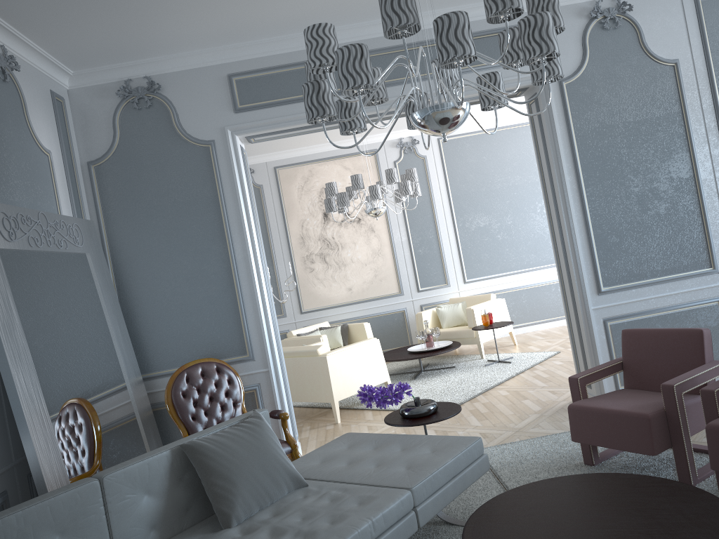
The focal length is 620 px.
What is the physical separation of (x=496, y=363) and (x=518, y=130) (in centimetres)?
318

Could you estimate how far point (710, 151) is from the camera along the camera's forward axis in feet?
13.6

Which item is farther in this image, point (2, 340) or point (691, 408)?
point (691, 408)

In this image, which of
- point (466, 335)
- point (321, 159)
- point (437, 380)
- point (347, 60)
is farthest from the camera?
point (321, 159)

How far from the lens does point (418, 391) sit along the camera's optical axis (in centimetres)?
553

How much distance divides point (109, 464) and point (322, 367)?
216 cm

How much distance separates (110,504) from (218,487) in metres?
0.37

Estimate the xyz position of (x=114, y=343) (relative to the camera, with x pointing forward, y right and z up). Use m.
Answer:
(3.66, -1.44, -0.50)

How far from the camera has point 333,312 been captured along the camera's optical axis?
7.66 metres

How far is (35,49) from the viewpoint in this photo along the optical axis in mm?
3463

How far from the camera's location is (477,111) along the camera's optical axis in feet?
24.1

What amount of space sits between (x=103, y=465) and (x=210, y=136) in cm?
207

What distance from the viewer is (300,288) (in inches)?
301

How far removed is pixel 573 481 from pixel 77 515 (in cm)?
181

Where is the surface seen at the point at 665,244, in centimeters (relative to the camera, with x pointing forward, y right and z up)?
(412, 202, 9)

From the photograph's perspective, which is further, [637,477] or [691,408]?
[691,408]

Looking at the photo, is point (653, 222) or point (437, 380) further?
point (437, 380)

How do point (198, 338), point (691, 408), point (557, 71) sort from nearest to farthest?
point (557, 71), point (691, 408), point (198, 338)

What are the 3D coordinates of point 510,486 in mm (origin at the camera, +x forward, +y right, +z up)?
(3080, 748, -1125)

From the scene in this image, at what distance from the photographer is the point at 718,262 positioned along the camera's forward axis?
4125mm

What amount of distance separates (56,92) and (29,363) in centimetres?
192

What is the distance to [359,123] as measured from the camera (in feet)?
8.58

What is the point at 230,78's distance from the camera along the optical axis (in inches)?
158
